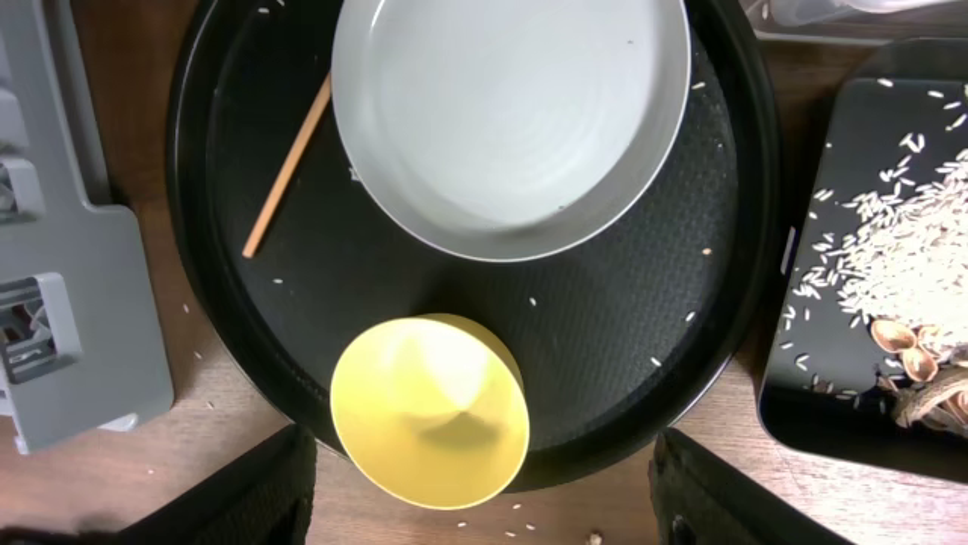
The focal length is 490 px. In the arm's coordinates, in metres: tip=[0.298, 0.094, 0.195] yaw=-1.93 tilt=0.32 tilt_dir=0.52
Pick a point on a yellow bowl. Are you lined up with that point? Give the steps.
Yellow bowl: pixel (428, 406)
Spot straight below the gripper: (567, 257)
Gap right in the picture ≈ -0.085 m
Gap up in the picture ≈ -0.104 m
Picture right, in the arm's axes = (cos(yaw), sin(yaw)) = (cos(-1.93), sin(-1.93)) = (-0.352, -0.936)
Picture up, in the arm's axes = (-sin(yaw), cos(yaw)) = (0.936, -0.352)
Move = gap right * picture right + gap up * picture up = -0.085 * (-0.352, -0.936) + (-0.104) * (0.936, -0.352) = (-0.067, 0.116) m
New position = tip + move = (0.298, 0.094) + (-0.067, 0.116) = (0.231, 0.210) m
Distance to move = sqrt((-0.067)^2 + 0.116^2) = 0.134 m
Lined up (within 0.02 m)? 0.134 >= 0.02, so no
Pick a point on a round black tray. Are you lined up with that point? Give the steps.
Round black tray: pixel (586, 309)
Spot straight below the gripper: (567, 257)
Gap right in the picture ≈ 0.013 m
Gap up in the picture ≈ -0.031 m
Picture right, in the arm's axes = (cos(yaw), sin(yaw)) = (cos(-1.93), sin(-1.93)) = (-0.352, -0.936)
Picture up, in the arm's axes = (-sin(yaw), cos(yaw)) = (0.936, -0.352)
Move = gap right * picture right + gap up * picture up = 0.013 * (-0.352, -0.936) + (-0.031) * (0.936, -0.352) = (-0.034, -0.001) m
New position = tip + move = (0.298, 0.094) + (-0.034, -0.001) = (0.264, 0.093) m
Distance to move = sqrt((-0.034)^2 + (-0.001)^2) = 0.034 m
Lined up (within 0.02 m)? 0.034 >= 0.02, so no
